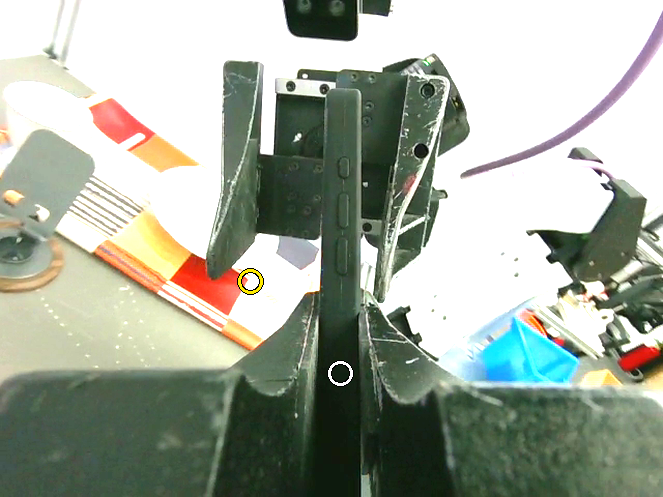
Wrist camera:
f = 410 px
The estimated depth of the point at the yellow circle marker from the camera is 0.628 m.
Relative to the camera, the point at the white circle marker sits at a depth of 0.107 m.
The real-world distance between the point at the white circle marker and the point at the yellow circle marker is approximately 0.538 m.
